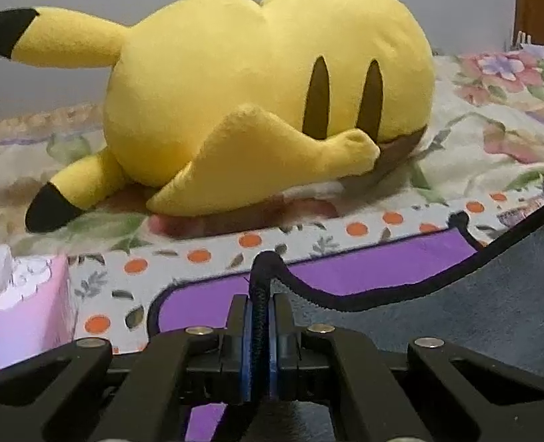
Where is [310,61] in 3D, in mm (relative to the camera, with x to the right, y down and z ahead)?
(41, -169, 507)

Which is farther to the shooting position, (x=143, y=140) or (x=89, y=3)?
(x=89, y=3)

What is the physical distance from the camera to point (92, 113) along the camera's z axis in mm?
779

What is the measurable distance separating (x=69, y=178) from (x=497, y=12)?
1.761m

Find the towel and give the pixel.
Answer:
[480,303]

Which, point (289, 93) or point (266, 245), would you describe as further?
point (289, 93)

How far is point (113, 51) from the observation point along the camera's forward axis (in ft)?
1.550

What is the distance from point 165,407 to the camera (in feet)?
0.239

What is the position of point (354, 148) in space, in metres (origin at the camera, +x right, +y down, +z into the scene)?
(0.083, -0.072, 0.491)

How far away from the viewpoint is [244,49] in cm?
48.5

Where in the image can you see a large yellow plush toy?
(259,103)

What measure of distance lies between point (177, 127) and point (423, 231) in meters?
0.256

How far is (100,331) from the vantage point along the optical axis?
0.357 m

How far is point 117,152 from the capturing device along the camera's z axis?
1.674ft

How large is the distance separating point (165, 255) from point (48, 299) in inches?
5.86

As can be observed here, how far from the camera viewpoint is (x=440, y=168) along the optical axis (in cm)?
60.8

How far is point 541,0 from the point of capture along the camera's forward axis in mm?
1516

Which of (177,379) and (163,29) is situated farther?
(163,29)

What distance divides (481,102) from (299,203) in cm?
45.8

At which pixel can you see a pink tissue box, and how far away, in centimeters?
(7, 317), 28.0 centimeters
